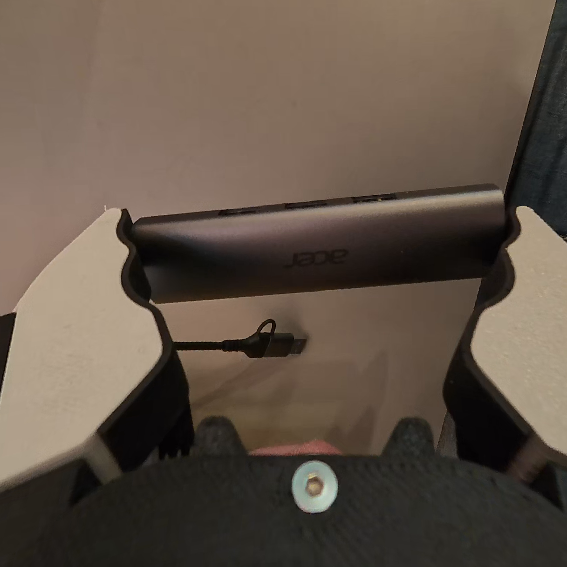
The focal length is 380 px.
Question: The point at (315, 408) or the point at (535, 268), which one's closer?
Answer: The point at (535, 268)

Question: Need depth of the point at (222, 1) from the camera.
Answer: Around 22.5 cm

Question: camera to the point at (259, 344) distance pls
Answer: Around 26.2 cm

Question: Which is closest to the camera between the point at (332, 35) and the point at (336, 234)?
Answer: The point at (336, 234)

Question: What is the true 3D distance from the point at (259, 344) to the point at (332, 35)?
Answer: Around 21.0 cm

